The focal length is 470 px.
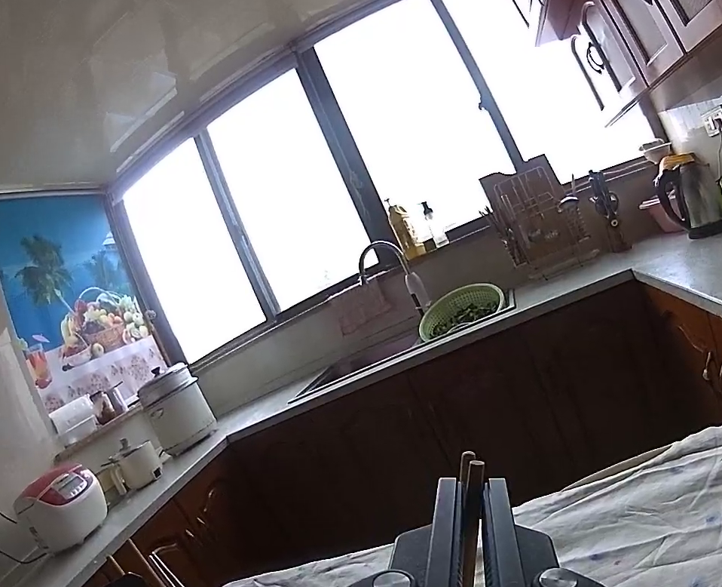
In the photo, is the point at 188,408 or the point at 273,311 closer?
the point at 188,408

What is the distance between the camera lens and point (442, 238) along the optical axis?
1.868 meters

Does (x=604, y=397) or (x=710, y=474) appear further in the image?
(x=604, y=397)

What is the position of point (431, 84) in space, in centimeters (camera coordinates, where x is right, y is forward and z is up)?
(27.1, 195.9, 96.3)

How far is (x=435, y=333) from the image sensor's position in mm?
1566

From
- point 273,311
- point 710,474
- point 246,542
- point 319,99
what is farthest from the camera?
point 273,311

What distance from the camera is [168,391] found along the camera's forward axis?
1694 millimetres

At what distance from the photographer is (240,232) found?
2.300 metres

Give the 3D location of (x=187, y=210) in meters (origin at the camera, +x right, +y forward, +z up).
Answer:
(-0.957, 2.391, 0.472)

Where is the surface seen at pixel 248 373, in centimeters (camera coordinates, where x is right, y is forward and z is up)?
(-55.5, 219.2, -36.4)

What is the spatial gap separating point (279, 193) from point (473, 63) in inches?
42.61

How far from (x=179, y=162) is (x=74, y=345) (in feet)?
3.577

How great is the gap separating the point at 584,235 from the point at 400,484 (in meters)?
1.057

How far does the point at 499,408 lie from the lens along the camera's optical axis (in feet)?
4.168

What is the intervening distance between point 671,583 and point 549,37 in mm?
1903

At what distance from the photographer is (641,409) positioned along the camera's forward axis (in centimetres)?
113.1

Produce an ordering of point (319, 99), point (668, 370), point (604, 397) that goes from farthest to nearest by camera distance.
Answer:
point (319, 99)
point (604, 397)
point (668, 370)

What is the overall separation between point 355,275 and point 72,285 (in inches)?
56.70

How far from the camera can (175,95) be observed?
6.775ft

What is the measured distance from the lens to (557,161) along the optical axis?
182.3cm

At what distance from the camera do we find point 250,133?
7.379 feet

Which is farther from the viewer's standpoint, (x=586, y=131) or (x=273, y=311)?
(x=273, y=311)

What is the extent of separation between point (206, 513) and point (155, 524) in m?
0.218
